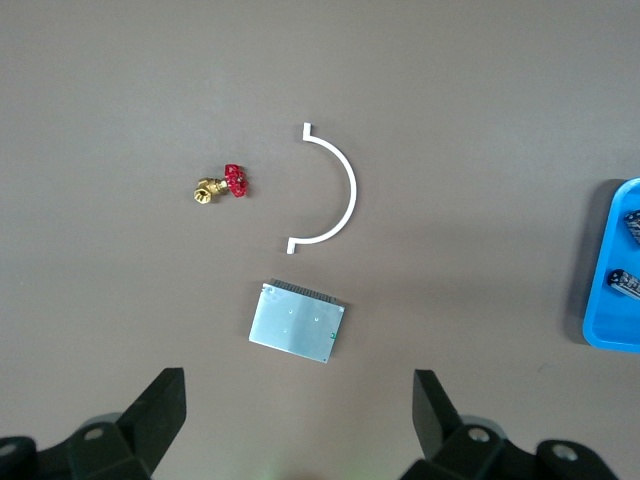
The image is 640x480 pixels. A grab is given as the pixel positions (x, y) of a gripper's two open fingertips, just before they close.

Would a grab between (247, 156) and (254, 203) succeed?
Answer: No

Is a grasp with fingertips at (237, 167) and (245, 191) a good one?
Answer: No

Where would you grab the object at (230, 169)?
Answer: [[222, 185], [254, 174]]

